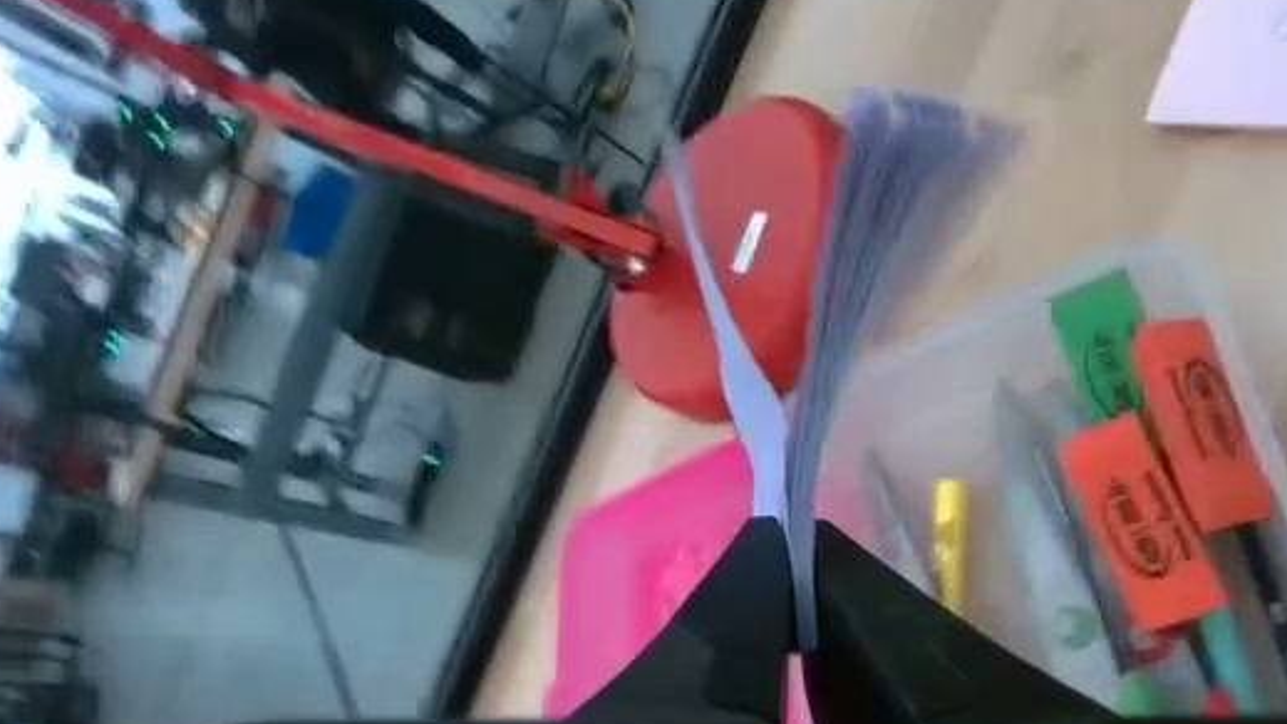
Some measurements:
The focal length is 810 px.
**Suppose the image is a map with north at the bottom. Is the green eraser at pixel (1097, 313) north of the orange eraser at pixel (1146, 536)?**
No.

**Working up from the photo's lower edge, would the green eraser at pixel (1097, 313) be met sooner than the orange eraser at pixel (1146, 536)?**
No.

